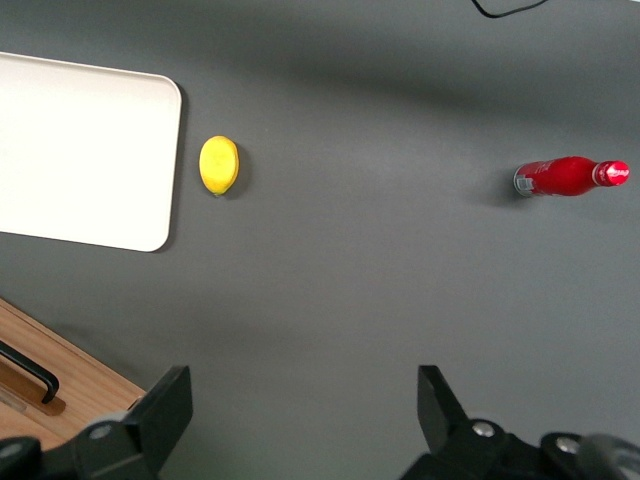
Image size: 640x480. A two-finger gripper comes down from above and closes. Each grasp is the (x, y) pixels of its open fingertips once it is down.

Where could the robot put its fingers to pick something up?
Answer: [[200, 183], [243, 145]]

